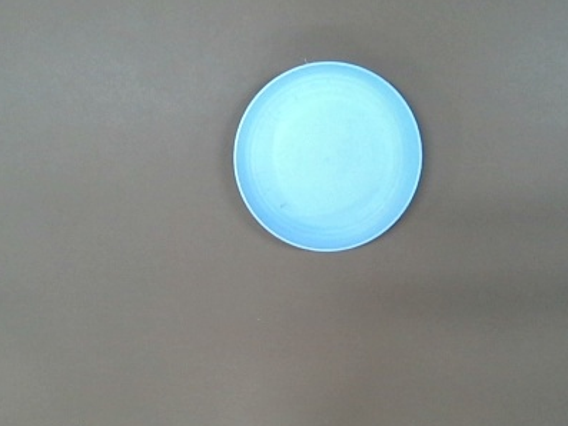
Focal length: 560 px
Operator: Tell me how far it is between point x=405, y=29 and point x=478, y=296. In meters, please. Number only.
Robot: 0.306
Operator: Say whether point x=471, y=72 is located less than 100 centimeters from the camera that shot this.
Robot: yep
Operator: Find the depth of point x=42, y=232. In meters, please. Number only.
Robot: 0.652
